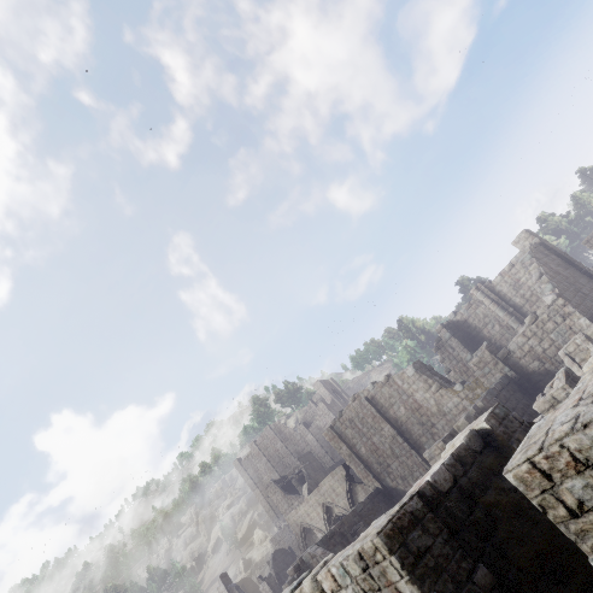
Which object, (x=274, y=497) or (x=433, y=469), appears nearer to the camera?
(x=433, y=469)

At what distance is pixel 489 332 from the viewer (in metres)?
33.3

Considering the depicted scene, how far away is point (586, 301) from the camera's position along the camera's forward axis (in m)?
23.3

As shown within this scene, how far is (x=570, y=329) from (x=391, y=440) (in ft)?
46.0

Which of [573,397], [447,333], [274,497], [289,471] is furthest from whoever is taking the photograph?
[289,471]

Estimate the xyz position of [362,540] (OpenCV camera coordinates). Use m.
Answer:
(1.12, 4.22, 6.53)

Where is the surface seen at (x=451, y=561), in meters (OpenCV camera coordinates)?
(2.49, 4.30, 6.24)

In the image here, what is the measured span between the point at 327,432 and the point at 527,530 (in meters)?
27.0

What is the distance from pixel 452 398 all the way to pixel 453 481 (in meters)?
20.0

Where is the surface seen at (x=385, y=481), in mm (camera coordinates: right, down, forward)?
(7048, 15001, 30978)

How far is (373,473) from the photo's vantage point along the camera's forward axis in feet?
103

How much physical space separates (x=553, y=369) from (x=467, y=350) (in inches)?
436

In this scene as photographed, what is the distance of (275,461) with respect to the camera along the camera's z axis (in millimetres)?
61398

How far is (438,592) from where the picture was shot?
574 centimetres

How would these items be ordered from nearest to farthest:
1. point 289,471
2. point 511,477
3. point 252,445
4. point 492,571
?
point 511,477 < point 492,571 < point 289,471 < point 252,445

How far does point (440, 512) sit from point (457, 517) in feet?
1.20

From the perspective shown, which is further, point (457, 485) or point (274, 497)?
point (274, 497)

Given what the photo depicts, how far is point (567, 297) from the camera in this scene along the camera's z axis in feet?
73.3

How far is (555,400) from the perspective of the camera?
43.6 ft

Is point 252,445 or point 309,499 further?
point 252,445

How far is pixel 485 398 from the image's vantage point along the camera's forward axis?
19890 mm

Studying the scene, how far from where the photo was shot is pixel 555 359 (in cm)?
2230

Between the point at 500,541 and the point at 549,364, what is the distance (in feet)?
59.9
